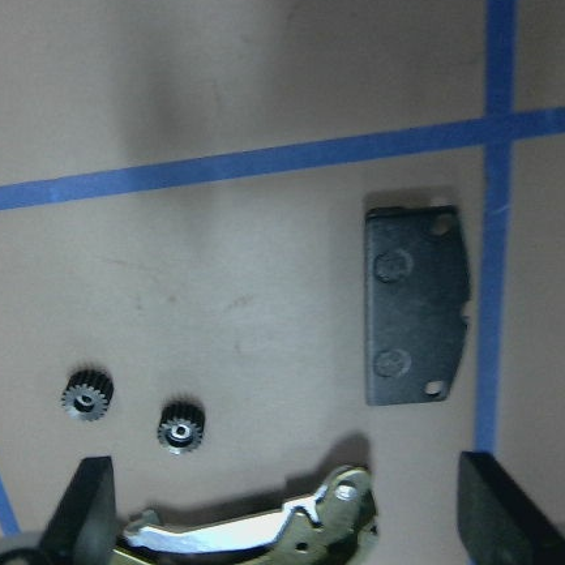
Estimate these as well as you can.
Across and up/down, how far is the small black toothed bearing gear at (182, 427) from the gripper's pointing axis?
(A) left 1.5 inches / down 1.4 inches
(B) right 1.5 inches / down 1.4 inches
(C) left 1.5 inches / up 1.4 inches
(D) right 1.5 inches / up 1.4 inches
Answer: A
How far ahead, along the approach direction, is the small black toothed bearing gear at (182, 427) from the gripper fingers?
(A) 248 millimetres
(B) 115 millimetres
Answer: B
